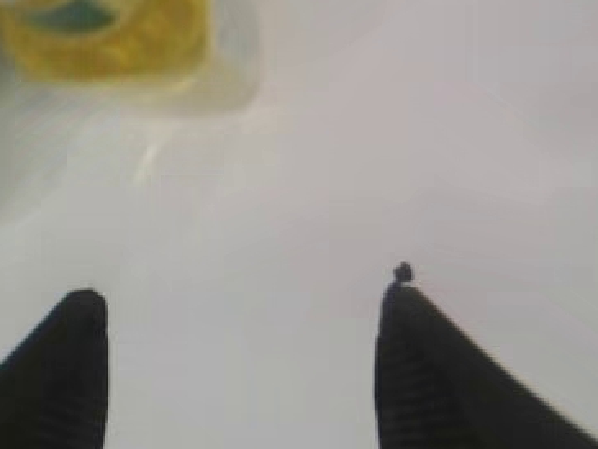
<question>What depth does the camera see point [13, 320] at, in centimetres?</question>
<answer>around 33.8 cm</answer>
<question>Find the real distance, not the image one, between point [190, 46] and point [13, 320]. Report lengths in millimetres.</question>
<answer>around 189 mm</answer>
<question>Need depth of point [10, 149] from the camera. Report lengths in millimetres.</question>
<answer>around 333 mm</answer>
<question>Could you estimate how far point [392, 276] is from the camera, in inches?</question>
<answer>around 12.9 in</answer>
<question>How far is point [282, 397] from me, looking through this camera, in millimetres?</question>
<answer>around 333 mm</answer>
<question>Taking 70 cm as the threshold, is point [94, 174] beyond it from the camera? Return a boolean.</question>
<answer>false</answer>
